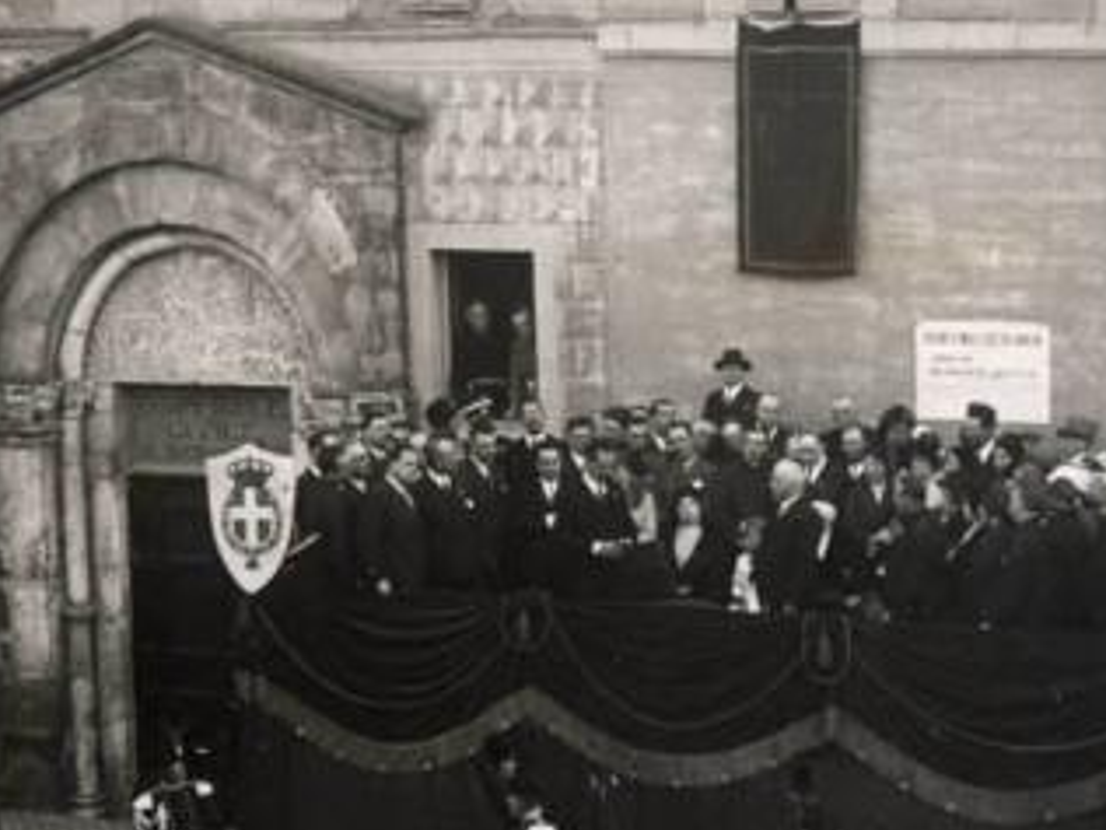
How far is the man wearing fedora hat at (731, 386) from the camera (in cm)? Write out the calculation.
Endpoints: (731, 347), (731, 424)
Real span ≈ 32.9 cm
Apparent span = 424 - 347 = 77 px
Focal length ≈ 3490 px
Depth = focal length * real span / apparent span = 3490 * 32.9 / 77 = 1491.2 cm
